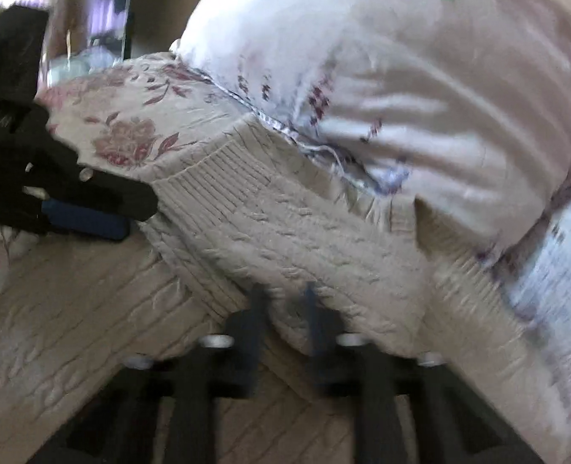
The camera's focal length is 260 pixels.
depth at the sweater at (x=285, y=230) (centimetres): 14.9
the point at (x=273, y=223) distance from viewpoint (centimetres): 15.1
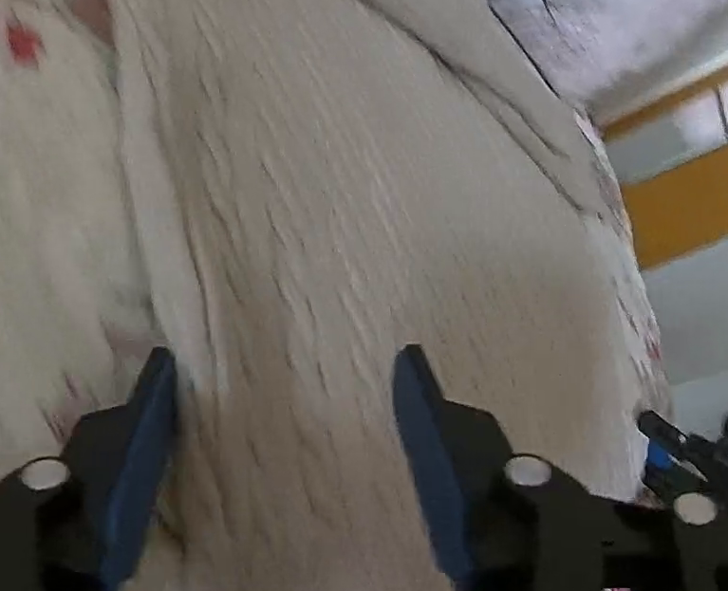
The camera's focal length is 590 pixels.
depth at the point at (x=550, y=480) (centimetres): 8.2
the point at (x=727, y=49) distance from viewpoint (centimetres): 82.6
